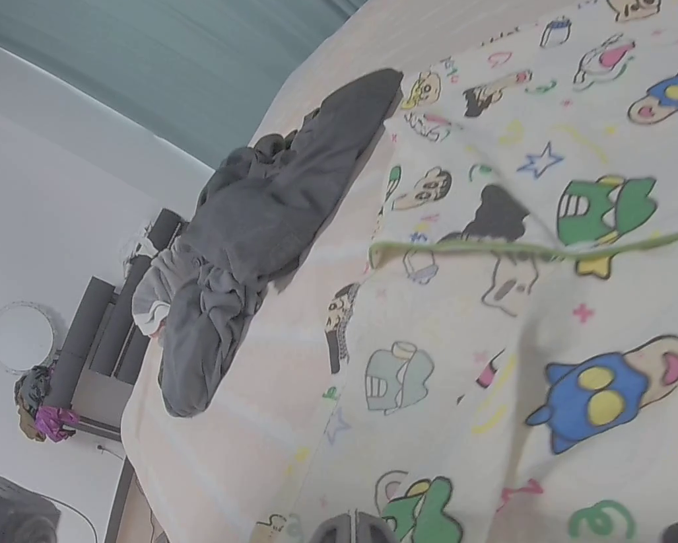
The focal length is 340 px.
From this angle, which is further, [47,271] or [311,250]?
[47,271]

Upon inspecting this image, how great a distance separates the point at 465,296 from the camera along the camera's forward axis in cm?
17.3

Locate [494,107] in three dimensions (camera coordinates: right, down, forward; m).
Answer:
(0.111, -0.123, 0.230)

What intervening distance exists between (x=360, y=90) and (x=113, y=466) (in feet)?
8.059

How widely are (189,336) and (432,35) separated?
1.617ft

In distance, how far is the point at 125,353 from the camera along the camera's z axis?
6.034ft

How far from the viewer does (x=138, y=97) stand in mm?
1943

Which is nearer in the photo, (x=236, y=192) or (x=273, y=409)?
(x=273, y=409)

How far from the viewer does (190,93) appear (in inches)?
74.51

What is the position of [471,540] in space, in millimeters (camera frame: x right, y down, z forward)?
(42, 82, 81)

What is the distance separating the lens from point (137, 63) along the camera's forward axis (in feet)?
5.589

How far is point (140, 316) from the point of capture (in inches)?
26.82

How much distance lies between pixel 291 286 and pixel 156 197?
232.8 centimetres

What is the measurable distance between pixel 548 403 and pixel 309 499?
0.144m

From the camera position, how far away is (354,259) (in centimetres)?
27.1

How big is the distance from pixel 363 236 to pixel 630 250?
196mm

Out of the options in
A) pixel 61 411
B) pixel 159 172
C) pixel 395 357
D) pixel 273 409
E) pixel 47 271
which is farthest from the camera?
pixel 159 172

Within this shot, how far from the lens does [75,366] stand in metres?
1.681

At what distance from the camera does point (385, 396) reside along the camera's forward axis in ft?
0.581

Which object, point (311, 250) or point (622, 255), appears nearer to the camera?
point (622, 255)

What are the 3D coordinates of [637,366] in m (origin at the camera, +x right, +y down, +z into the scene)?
(0.102, 0.028, 0.090)

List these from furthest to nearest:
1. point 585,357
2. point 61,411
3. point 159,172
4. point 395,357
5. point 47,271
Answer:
point 159,172 → point 47,271 → point 61,411 → point 395,357 → point 585,357

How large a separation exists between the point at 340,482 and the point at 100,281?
2360 mm
